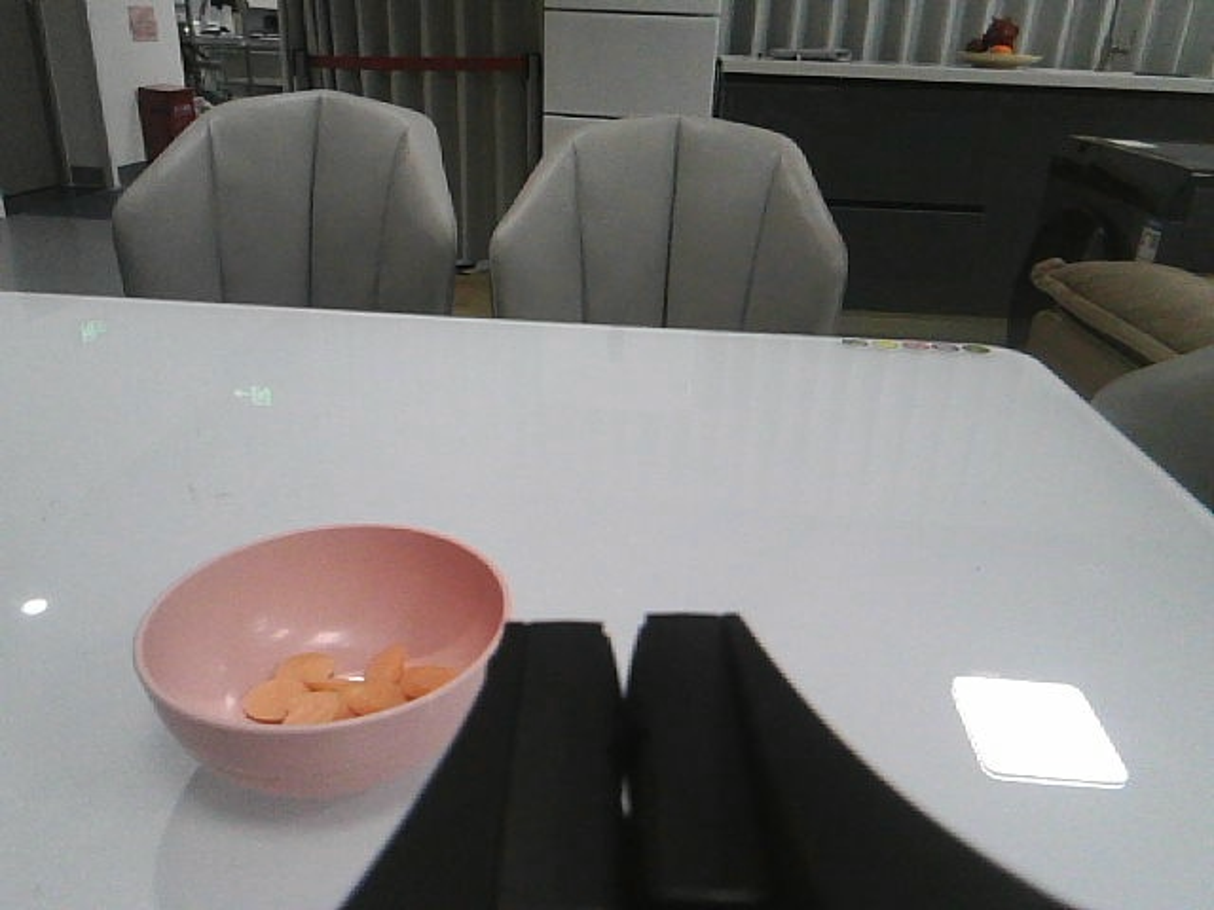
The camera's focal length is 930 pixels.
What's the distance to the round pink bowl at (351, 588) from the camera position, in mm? Roughly 413 mm.
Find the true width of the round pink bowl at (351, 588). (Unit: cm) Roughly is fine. My estimate is 13 cm.
